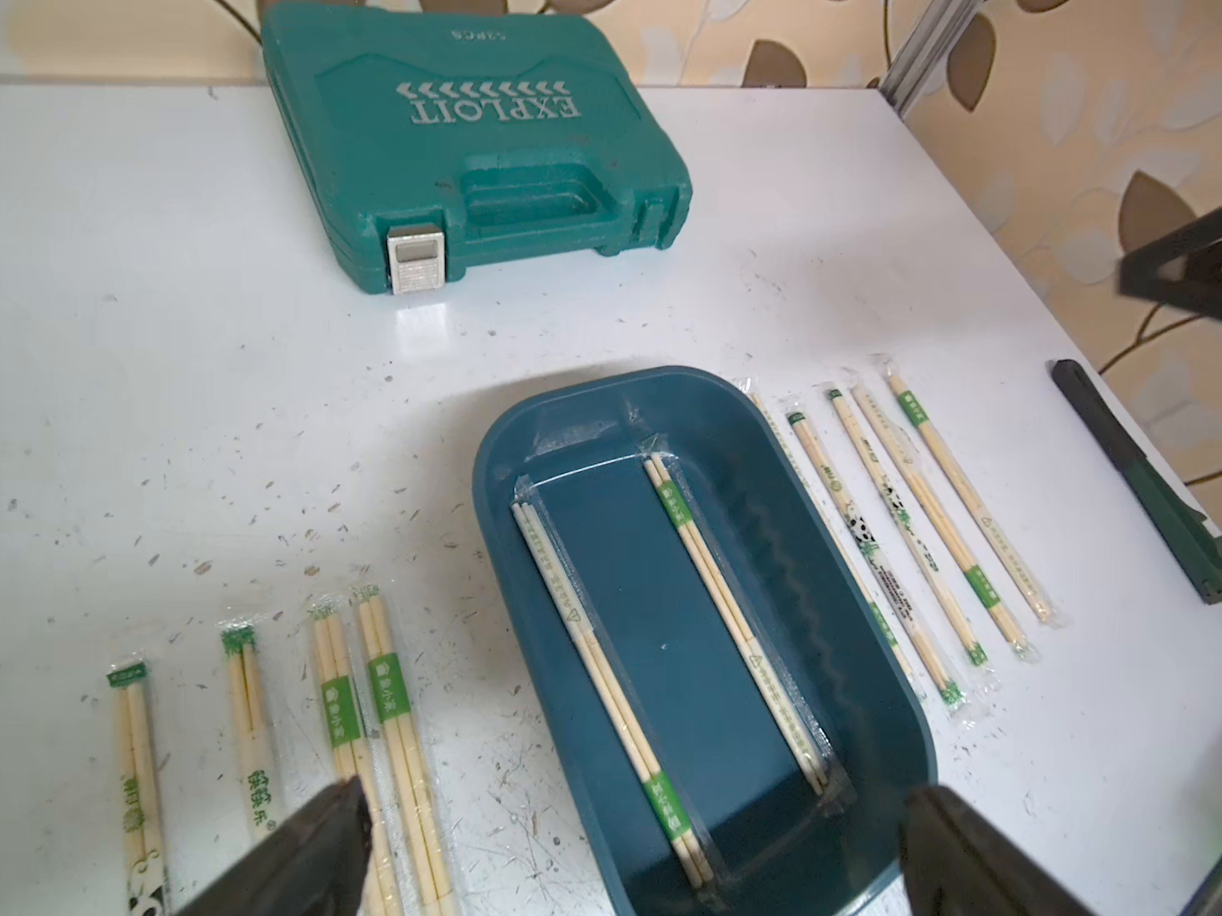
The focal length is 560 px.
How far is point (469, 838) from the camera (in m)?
0.25
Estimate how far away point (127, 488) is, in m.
0.26
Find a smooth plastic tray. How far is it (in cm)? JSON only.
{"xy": [810, 865], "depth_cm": 26.2}
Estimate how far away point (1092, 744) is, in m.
0.36
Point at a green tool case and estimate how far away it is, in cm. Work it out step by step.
Position in the image: (482, 143)
Edges: (297, 155), (639, 97)
Span in the image = √((639 - 297)² + (155 - 97)²) = 347 px
Actual span ≈ 23.5 cm
Depth = focal length · actual span / span in the image = 560 · 23.5 / 347 = 37.9 cm
